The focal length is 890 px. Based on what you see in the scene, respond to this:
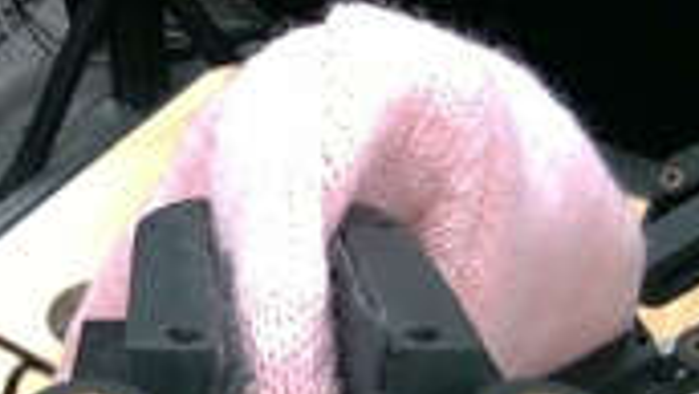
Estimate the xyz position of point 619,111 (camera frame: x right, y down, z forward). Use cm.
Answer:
(36.3, -11.7, 131.6)

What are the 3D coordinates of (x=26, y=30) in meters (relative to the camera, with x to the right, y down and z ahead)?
(-0.679, -0.354, 1.784)

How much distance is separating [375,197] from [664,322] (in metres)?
0.404

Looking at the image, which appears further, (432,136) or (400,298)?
(432,136)

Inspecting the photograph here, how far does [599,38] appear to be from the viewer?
127.1cm

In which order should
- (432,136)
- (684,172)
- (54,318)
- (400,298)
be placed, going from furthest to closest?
1. (54,318)
2. (684,172)
3. (432,136)
4. (400,298)

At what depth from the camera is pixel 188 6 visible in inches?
55.20

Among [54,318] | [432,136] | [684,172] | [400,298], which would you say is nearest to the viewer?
[400,298]

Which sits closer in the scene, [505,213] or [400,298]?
[400,298]

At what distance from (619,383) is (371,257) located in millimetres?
139

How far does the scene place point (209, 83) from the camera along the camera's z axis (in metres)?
0.632

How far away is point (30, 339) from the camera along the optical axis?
438 mm

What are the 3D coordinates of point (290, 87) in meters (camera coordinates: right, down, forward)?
(-0.008, -0.014, 0.114)

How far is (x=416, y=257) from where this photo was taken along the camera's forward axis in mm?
96

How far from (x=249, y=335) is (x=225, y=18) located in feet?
5.409

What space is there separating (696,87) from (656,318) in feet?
2.723

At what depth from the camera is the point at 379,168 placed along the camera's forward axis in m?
0.118

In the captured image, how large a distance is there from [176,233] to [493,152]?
0.048m

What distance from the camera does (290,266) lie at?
0.094 metres

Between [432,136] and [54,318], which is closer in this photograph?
[432,136]

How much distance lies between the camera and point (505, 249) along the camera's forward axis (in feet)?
0.436

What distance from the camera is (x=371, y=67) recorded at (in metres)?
0.115
